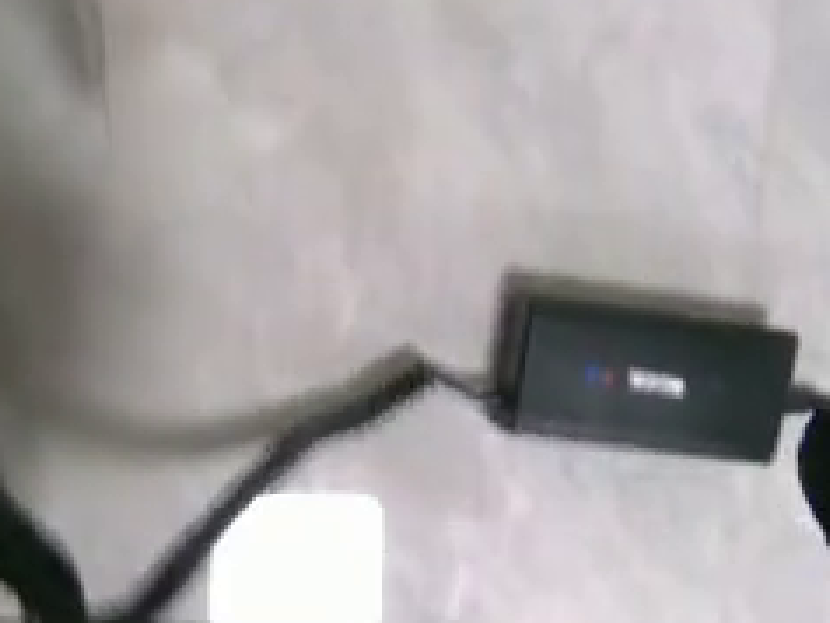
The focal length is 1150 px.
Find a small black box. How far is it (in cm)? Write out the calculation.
Pixel: (660, 379)
Edges: (501, 356), (789, 394)
Apparent size = √((789 - 501)² + (394 - 356)²) = 290 px
Actual size ≈ 21.5 cm
Distance from the camera = focal length · actual size / apparent size = 1150 · 21.5 / 290 = 85.3 cm
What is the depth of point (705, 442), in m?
0.833
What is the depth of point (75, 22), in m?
0.749
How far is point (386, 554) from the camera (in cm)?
86.8
